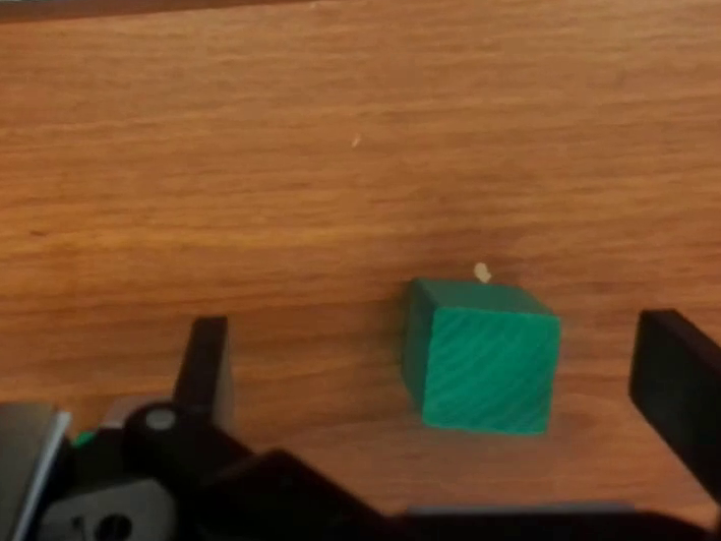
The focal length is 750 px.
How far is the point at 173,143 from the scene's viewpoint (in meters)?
0.192

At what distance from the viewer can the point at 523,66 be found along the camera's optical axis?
19.4cm

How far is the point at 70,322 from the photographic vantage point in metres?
0.200

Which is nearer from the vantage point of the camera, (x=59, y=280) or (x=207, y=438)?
(x=207, y=438)

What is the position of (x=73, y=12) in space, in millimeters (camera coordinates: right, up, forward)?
(-73, 66, 186)

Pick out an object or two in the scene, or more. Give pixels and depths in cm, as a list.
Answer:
- cube (486, 370): 17.5 cm

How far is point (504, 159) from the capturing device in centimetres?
19.9

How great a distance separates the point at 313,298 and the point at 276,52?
0.066 meters

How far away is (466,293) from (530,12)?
0.240 ft

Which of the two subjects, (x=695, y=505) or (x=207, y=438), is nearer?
(x=207, y=438)

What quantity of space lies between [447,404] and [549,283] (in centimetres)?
5.1

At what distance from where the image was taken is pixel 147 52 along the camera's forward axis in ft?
0.613

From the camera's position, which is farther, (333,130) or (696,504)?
(696,504)

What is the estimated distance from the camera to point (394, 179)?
0.198 meters

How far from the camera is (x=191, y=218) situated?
197 millimetres

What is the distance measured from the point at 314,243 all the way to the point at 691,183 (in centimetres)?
10.1

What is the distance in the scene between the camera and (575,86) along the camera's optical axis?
19.6cm

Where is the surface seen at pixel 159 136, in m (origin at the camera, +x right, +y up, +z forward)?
(-0.053, 0.035, 0.192)
